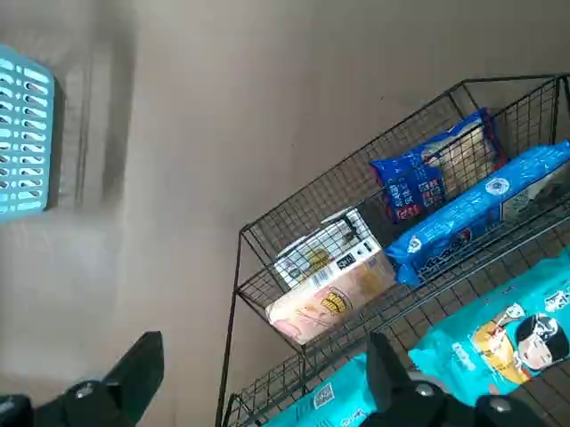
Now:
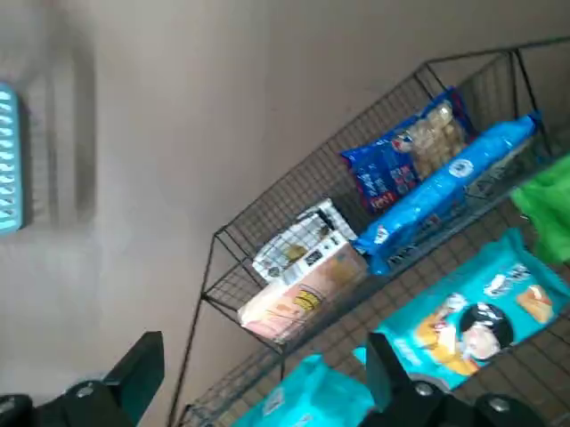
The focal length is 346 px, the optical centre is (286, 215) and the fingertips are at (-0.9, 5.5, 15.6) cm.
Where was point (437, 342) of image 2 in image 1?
[494, 349]
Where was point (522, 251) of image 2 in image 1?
out of view
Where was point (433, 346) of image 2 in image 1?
[490, 352]
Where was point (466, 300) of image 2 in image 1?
[525, 311]
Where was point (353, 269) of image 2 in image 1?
[381, 276]
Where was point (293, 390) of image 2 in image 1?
[341, 386]
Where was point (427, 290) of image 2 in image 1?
[480, 299]
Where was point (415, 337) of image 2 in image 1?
[472, 342]
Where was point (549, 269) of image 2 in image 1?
out of view
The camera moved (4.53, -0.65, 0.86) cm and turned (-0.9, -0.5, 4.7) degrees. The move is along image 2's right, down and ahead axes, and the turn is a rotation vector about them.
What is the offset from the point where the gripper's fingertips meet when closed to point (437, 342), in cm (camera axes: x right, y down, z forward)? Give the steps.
In image 1: (494, 349)
Lens distortion: small
Without the rotation = (494, 349) rotated by (0.9, 0.5, -4.7) degrees = (507, 326)
Parallax in x = 507 - 437 = 70 px
Pixels from centre = 507 - 286 = 221 px
Depth = (focal length · move right - pixels from centre · move ahead) / parallax = (346 · 4.53 - 221 · 0.86) / 70 = (1567.38 - 190.06) / 70 = 1377.32 / 70 = 19.7 cm
Right of the camera ≈ 8.7 cm
Down from the camera ≈ 7.4 cm
Offset = (right, down, depth) - fingertips = (8.7, 7.4, 19.7) - (-0.9, 5.5, 15.6) = (9.6, 1.9, 4.1) cm
Is that point where the fingertips would close? no
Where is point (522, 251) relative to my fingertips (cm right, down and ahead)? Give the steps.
In image 1: out of view, so can't triangulate
Estimated depth ≈ 19.3 cm
Right of the camera ≈ 13.3 cm
Down from the camera ≈ 2.1 cm
Offset = (right, down, depth) - fingertips = (13.3, 2.1, 19.3) - (-0.9, 5.5, 15.6) = (14.2, -3.4, 3.7) cm
Is that point where the fingertips would close? no
